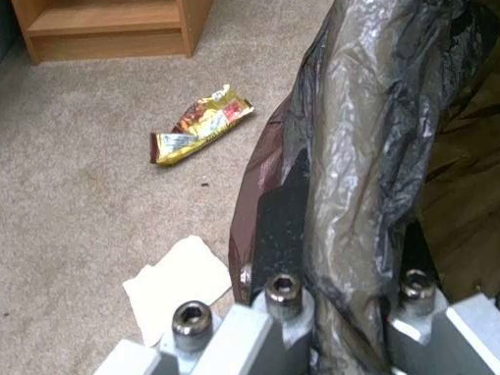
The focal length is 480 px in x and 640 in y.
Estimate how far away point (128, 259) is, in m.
0.67
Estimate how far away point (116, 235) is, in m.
0.70
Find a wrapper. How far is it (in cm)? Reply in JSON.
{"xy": [211, 116], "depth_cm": 85.6}
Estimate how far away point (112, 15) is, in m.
1.02
